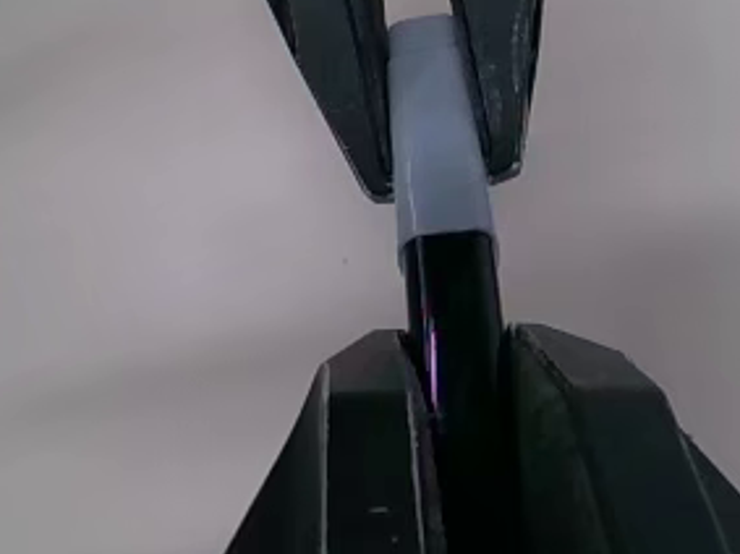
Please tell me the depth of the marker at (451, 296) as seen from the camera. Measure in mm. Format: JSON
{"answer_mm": 93}

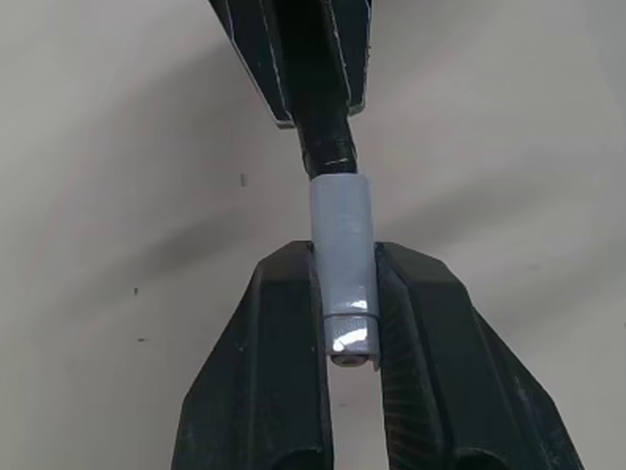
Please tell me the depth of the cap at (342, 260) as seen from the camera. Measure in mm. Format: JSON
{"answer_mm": 92}

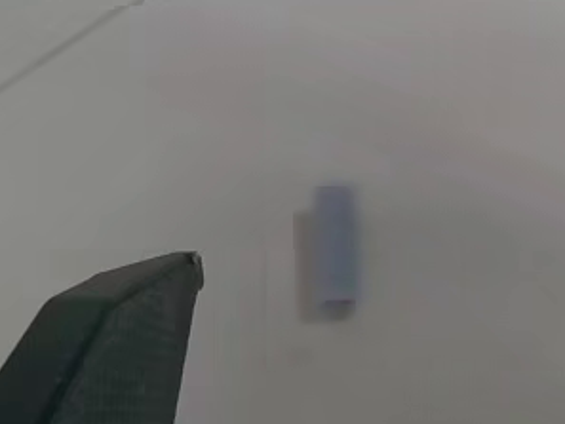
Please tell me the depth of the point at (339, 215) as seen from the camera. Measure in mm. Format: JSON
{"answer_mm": 180}

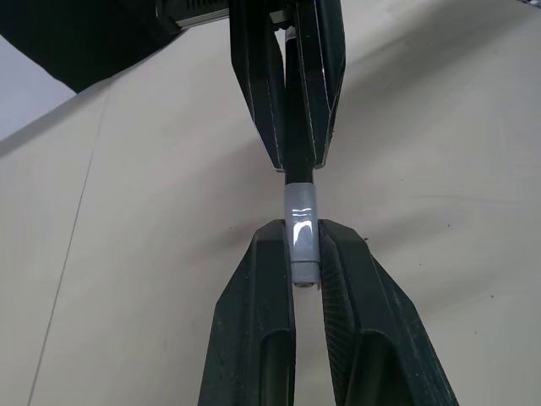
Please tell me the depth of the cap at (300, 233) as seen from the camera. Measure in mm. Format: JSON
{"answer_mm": 92}

